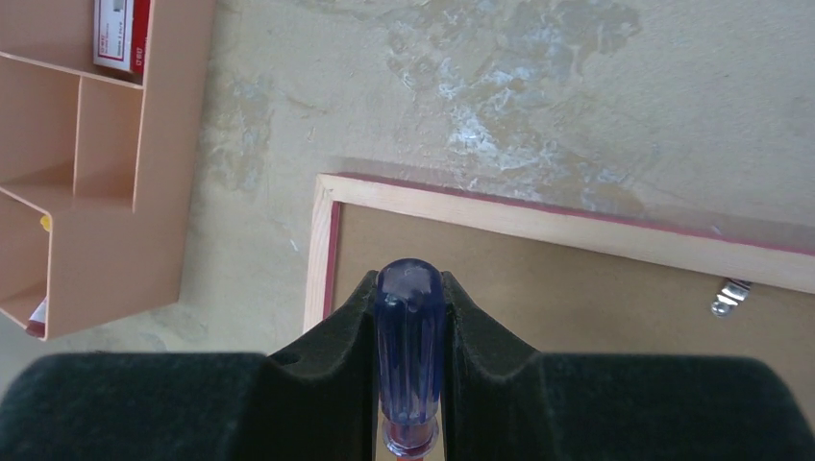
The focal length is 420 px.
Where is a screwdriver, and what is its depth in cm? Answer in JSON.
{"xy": [408, 306], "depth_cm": 10.7}
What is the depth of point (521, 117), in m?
0.209
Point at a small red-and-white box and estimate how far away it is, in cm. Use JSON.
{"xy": [120, 48], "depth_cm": 26.3}
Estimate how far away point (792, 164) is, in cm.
16.8
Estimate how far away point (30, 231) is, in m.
0.270
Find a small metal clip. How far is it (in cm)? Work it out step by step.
Position in the image: (734, 293)
Endpoints: (718, 316), (741, 280)
Size in pixels = sqrt((741 - 718)**2 + (316 - 280)**2) = 43 px
Real size ~ 1.8 cm
Depth = focal length * real size / size in pixels = 420 * 1.8 / 43 = 17.6 cm
